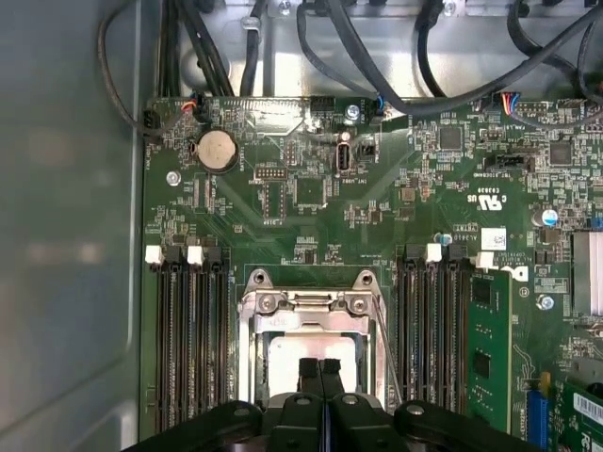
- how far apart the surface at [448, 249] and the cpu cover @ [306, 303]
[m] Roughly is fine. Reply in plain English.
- I'd say 0.07 m.
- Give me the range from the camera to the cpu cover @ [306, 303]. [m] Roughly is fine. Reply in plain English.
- Close to 0.19 m.
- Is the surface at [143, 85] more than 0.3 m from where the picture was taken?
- nope
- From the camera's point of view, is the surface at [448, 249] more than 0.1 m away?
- yep
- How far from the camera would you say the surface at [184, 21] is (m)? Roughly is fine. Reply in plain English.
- The surface at [184, 21] sits about 0.21 m away.
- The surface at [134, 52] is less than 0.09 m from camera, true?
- nope
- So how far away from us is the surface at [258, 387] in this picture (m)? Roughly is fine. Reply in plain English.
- It's 0.19 m away.
